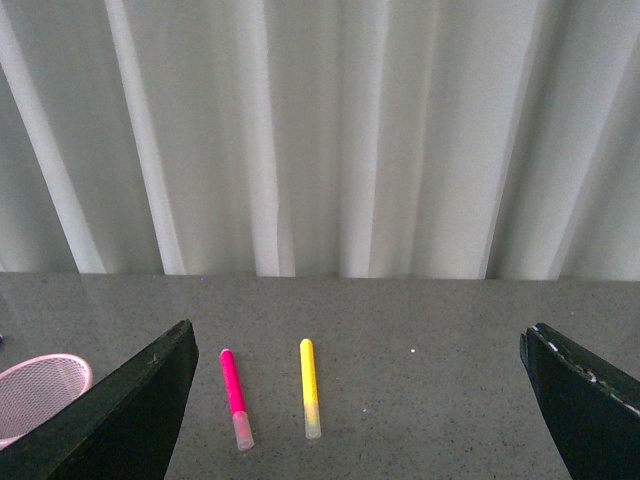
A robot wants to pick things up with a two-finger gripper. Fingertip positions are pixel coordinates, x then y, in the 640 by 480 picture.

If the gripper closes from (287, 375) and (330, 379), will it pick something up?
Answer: Yes

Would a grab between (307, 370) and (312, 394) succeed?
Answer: No

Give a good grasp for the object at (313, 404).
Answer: [[293, 382], [325, 380]]

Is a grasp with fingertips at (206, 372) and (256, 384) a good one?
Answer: Yes

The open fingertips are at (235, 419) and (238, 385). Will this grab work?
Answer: No

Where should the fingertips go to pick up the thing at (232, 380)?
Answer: [[219, 400], [251, 391]]

